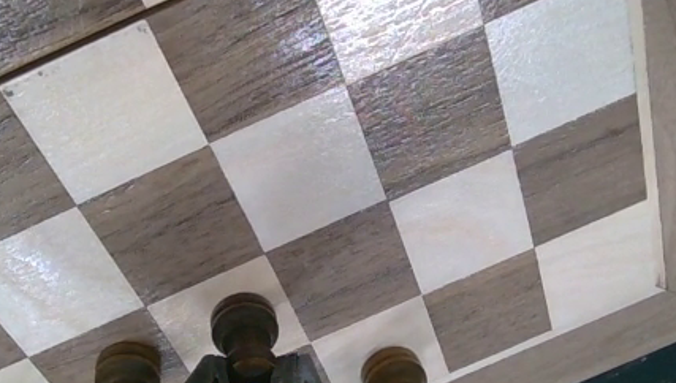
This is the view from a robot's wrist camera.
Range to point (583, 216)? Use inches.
Looks like 6.8 inches.
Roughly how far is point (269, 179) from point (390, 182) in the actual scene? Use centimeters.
roughly 2.7 centimeters
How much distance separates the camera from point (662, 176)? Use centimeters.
Around 17.2 centimeters.
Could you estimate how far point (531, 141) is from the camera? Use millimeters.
Its depth is about 159 millimeters.
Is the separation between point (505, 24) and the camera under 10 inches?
yes
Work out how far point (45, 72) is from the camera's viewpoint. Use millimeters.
Approximately 127 millimeters.
